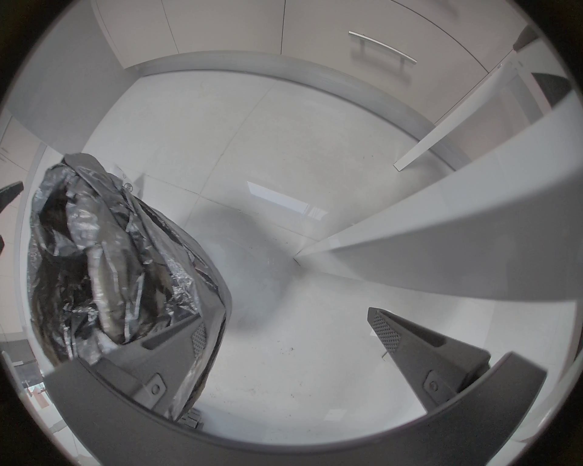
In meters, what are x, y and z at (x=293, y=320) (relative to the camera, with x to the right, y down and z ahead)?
(0.005, 0.172, 0.285)

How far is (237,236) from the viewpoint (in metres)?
0.298

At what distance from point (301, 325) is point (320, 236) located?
0.184 m

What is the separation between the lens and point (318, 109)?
0.367 m

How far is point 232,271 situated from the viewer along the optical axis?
0.945 ft

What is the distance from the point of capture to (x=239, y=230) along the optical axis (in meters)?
0.300

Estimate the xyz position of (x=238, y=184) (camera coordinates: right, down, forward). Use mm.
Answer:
(-109, -101, 311)

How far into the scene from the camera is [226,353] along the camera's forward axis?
26.1cm

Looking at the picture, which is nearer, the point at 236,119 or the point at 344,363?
the point at 344,363

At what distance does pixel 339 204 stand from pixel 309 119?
0.245 m

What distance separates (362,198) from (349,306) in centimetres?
23.9

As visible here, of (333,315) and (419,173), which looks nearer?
(333,315)

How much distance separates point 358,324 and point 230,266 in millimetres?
295

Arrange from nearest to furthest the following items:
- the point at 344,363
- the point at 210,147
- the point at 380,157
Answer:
1. the point at 344,363
2. the point at 210,147
3. the point at 380,157

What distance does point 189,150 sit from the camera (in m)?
0.312

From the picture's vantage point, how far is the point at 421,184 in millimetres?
366

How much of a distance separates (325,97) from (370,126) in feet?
0.528

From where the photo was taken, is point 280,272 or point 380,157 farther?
point 380,157

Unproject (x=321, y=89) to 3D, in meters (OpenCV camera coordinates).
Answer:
(0.097, -0.453, 0.385)

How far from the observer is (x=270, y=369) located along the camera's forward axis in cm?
26.4

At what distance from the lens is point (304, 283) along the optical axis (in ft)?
0.978

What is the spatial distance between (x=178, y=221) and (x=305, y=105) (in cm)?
44.0

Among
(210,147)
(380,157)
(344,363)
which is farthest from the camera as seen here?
(380,157)
